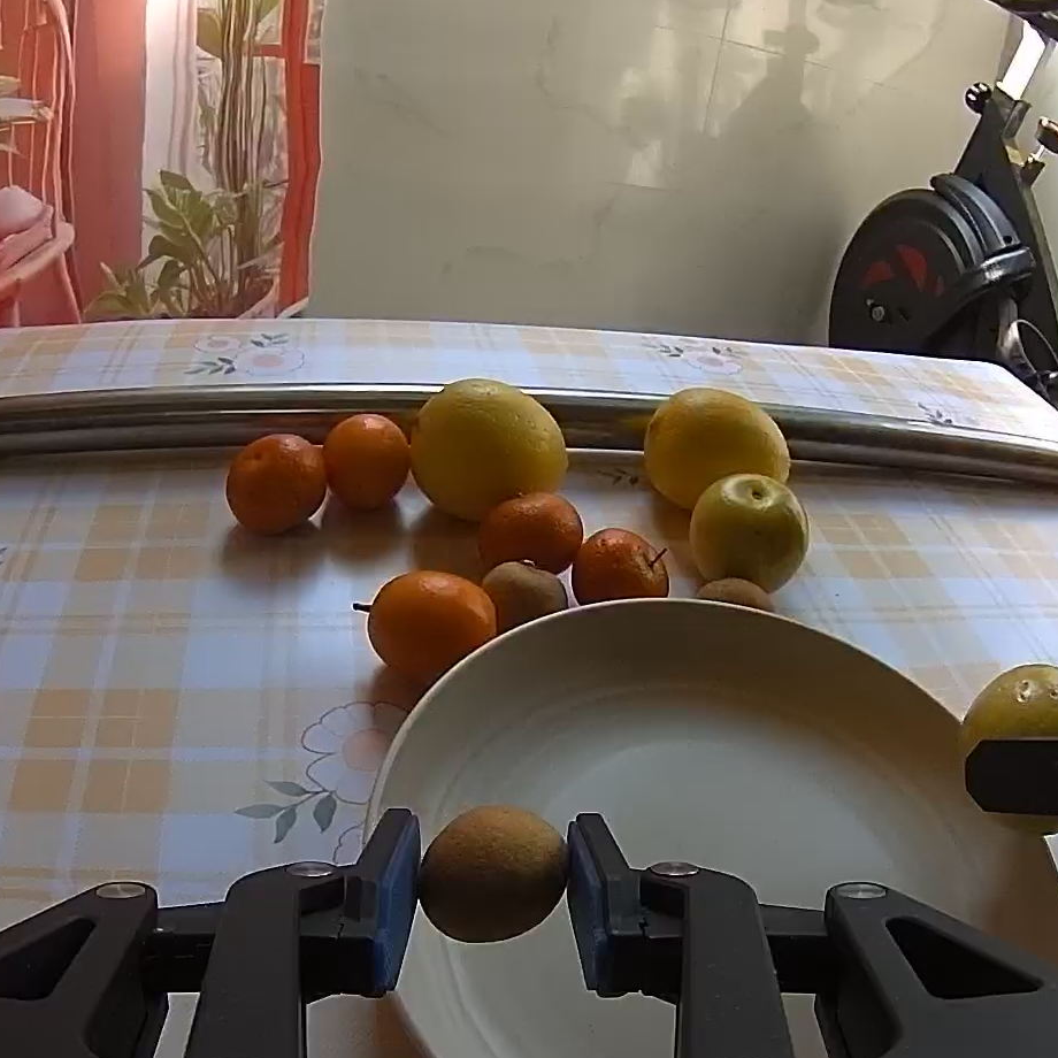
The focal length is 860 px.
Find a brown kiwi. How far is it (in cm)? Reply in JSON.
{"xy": [492, 874], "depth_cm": 13.6}
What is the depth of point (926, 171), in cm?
137.5
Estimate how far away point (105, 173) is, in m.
0.74
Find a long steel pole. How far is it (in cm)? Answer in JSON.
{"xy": [45, 431], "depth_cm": 33.7}
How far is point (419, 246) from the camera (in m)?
1.34
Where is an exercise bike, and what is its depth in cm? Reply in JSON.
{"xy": [999, 242], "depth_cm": 98.8}
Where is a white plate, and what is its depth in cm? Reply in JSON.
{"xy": [735, 725], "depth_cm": 26.8}
